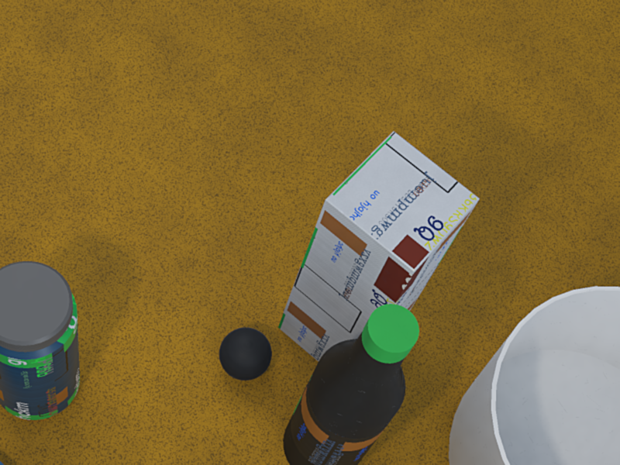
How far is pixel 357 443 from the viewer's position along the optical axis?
2.429 feet

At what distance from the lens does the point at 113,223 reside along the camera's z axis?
89.7cm

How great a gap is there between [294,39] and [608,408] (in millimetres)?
418

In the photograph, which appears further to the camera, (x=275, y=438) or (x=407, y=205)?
(x=275, y=438)

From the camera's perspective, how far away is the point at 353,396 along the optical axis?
690 millimetres

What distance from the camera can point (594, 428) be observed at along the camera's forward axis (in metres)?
0.882

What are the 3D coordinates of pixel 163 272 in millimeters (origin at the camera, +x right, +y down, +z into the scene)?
(-116, 31, 885)

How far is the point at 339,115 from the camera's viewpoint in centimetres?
98.1

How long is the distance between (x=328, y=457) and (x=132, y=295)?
8.25 inches

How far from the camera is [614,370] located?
0.908 meters

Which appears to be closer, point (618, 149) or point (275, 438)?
point (275, 438)

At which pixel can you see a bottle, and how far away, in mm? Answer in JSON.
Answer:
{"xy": [353, 392], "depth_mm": 688}

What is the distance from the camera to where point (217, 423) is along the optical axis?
32.95 inches

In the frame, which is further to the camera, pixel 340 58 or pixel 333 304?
pixel 340 58

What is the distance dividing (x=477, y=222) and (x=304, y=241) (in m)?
0.152

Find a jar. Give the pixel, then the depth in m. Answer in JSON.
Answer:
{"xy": [37, 341], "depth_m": 0.689}

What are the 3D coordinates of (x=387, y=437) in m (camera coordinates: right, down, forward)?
(0.059, 0.156, 0.854)

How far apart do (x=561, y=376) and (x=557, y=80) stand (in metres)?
0.292

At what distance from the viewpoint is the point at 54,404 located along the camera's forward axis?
0.794 meters
